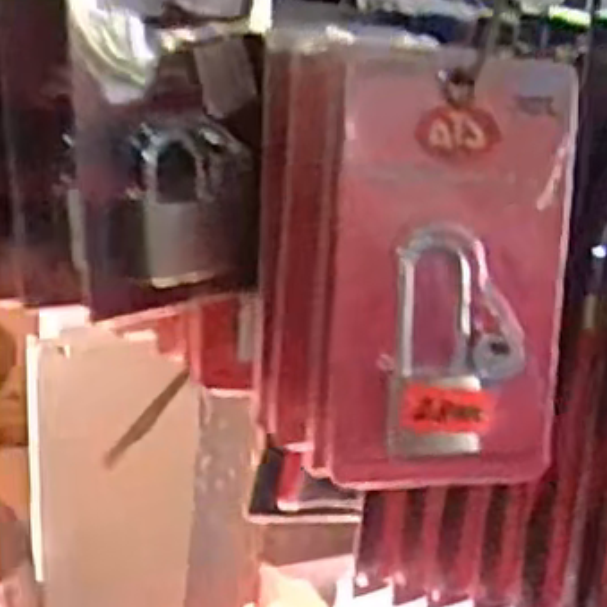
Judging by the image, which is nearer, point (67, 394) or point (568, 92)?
point (568, 92)

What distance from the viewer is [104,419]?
1434 millimetres

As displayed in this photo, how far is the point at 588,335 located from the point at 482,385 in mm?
117

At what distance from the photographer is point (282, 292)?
397 mm

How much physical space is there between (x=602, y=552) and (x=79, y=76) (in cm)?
28.5

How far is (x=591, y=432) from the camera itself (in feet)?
1.566

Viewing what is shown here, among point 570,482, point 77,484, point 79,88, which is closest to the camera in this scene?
point 79,88

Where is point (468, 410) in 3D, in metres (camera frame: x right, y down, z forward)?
(0.055, 0.036, 0.380)

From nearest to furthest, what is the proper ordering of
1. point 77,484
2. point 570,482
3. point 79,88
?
point 79,88 → point 570,482 → point 77,484

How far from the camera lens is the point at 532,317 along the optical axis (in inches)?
15.24

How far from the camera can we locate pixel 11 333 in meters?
1.849

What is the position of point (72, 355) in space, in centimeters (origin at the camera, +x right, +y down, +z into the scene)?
(-30.6, 7.0, 152.9)

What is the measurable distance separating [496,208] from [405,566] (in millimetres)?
218

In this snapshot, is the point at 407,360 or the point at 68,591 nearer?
the point at 407,360

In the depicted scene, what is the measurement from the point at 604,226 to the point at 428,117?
131 millimetres

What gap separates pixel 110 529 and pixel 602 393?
40.82 inches

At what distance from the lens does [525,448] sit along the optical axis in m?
0.394

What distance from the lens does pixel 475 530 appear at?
0.515m

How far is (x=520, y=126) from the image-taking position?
1.262 ft

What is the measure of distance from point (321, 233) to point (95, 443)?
1124 millimetres

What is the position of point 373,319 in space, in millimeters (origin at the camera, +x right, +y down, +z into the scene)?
(23, 5, 377)

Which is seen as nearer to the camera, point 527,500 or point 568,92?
point 568,92

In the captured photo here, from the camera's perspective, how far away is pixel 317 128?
1.232ft
